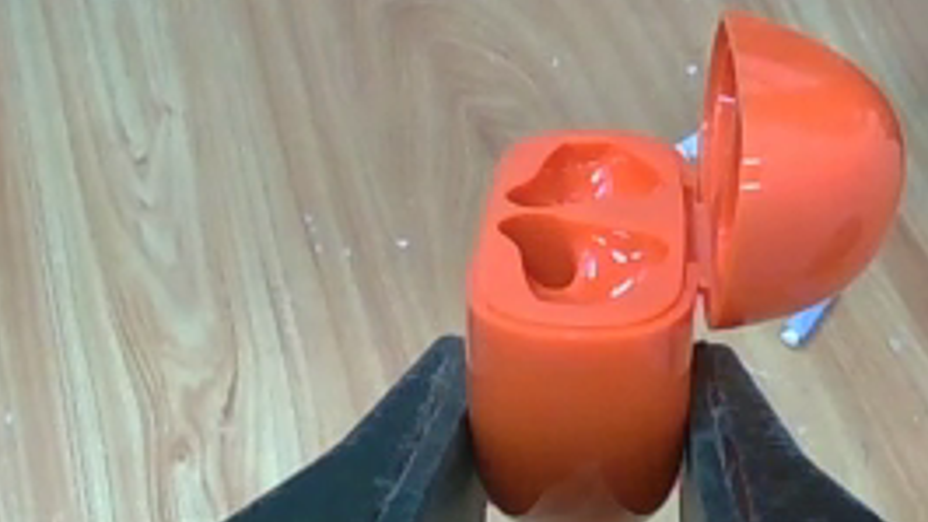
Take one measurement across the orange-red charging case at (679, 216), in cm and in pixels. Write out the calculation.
Physical span ≈ 4.8 cm
Endpoints: (476, 455), (824, 48)
Apparent span = √((824 − 476)² + (455 − 48)²) = 535 px
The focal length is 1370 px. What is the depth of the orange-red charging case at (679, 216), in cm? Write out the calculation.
Depth = focal length × physical span / apparent span = 1370 × 4.8 / 535 = 12.3 cm
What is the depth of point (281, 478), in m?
0.32
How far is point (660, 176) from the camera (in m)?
0.13
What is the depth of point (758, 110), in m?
0.12
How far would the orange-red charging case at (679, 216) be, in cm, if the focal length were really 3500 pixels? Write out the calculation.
Depth = focal length × physical span / apparent span = 3500 × 4.8 / 535 = 31.4 cm
